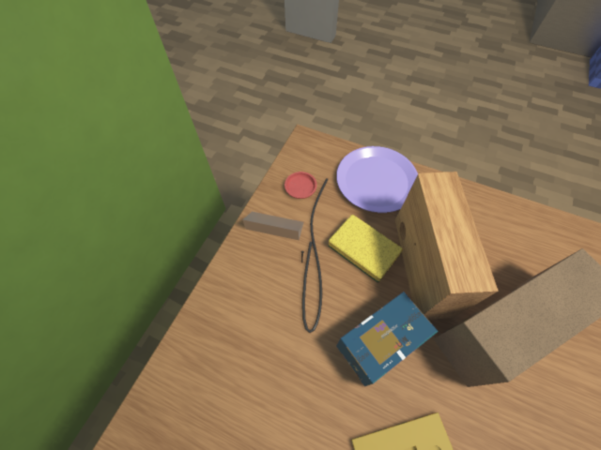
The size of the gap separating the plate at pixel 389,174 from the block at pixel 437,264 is 1.3 centimeters.
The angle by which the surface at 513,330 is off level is 0 deg.
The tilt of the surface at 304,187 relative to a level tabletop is 1 deg.
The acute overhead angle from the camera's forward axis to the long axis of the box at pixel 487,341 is 62 deg.
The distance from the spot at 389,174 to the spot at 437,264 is 28.2 centimeters.
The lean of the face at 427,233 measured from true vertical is 0 deg.
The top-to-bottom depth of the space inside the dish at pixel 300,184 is 0.8 centimeters.
